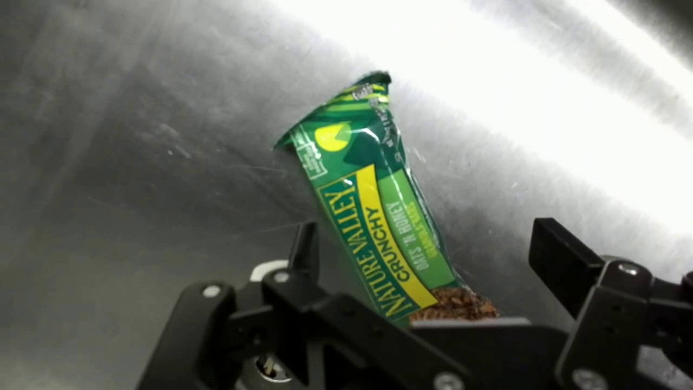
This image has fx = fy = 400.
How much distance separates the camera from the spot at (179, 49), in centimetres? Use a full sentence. The camera sees the spot at (179, 49) at a depth of 16.6 centimetres.
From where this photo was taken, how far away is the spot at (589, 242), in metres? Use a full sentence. The spot at (589, 242) appears at a camera distance of 0.191 metres.
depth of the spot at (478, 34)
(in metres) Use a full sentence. Measured from the camera, the spot at (478, 34) is 0.172 metres away.
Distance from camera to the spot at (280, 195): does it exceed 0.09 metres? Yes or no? yes
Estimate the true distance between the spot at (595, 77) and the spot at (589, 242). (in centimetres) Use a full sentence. Going straight from the spot at (595, 77) to the spot at (589, 242) covers 7.7 centimetres.
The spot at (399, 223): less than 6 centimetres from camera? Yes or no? no
